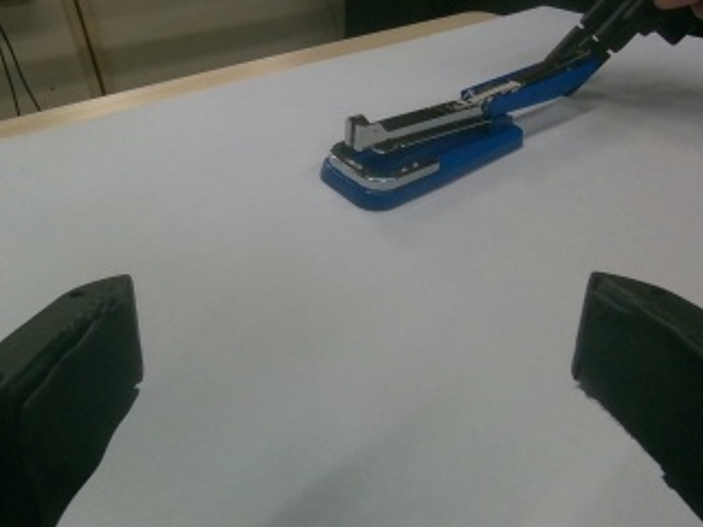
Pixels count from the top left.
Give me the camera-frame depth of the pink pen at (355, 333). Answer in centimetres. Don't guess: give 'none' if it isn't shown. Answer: none
